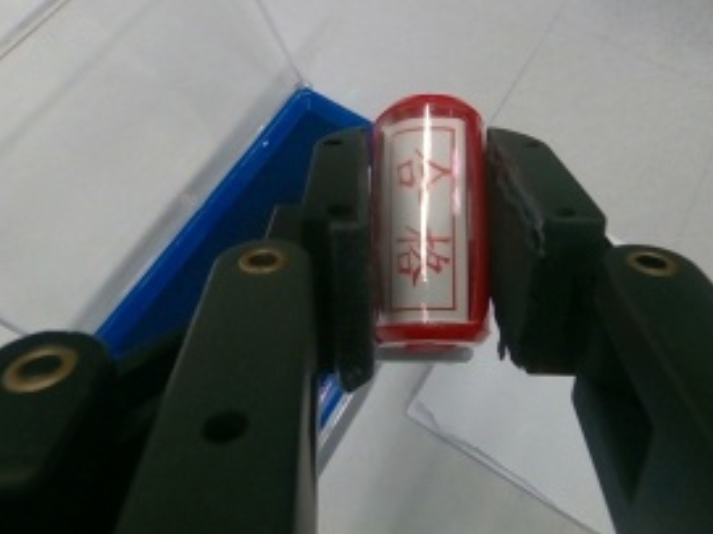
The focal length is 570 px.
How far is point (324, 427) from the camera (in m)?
0.184
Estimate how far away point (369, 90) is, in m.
0.257
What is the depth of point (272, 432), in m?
0.054
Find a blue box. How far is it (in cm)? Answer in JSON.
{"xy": [227, 224], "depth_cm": 21.3}
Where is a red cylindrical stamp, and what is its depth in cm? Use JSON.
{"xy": [430, 232], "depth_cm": 10.1}
